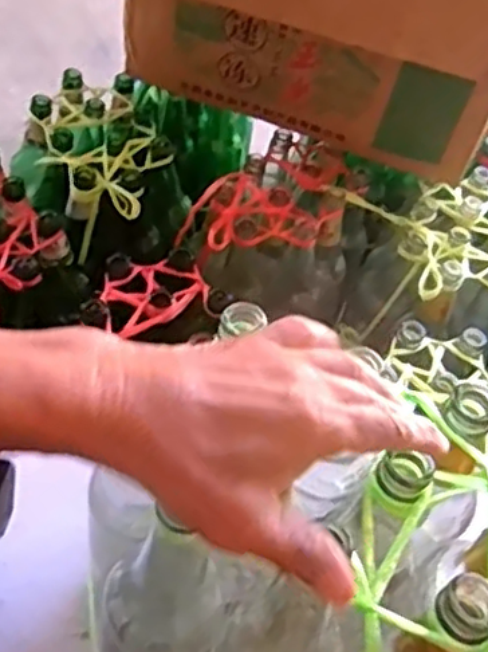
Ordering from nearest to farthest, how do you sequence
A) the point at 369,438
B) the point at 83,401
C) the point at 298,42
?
the point at 83,401
the point at 369,438
the point at 298,42

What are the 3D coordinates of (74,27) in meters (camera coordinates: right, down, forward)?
(-0.315, -0.555, 1.434)

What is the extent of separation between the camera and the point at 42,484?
62.6 cm

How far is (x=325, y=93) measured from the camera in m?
0.882

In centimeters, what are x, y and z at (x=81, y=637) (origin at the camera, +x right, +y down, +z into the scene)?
(-11.4, 21.7, 56.5)

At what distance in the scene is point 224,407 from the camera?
0.315m

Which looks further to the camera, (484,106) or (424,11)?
(484,106)

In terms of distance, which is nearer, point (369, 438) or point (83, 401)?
point (83, 401)

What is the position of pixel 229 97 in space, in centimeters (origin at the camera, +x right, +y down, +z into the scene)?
(-1.7, -27.1, 92.0)

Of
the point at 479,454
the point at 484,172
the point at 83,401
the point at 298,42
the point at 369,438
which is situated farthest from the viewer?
the point at 484,172

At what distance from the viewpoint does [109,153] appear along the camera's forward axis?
0.909 metres

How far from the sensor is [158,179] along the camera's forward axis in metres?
0.960

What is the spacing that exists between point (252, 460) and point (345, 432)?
0.042 meters

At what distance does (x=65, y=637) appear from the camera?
1.852 ft

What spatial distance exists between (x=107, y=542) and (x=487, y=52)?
0.597 metres

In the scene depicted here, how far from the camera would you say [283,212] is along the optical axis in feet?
2.903

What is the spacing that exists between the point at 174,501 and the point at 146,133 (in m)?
0.712

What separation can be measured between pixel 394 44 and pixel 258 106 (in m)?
0.193

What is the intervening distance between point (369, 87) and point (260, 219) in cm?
18.7

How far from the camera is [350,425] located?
1.087ft

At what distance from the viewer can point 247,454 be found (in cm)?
31.3

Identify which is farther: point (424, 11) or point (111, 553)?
point (424, 11)

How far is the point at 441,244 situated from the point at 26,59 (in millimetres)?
878
